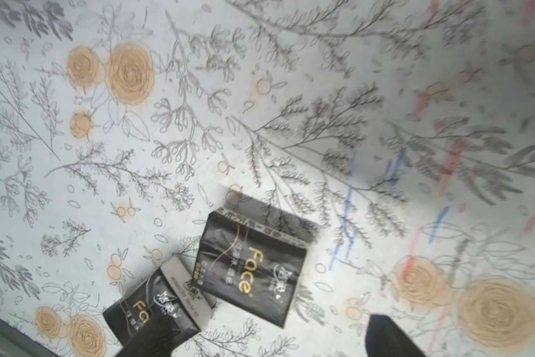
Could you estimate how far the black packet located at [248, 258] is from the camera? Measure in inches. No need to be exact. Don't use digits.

seven inches

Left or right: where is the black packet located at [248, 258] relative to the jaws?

left

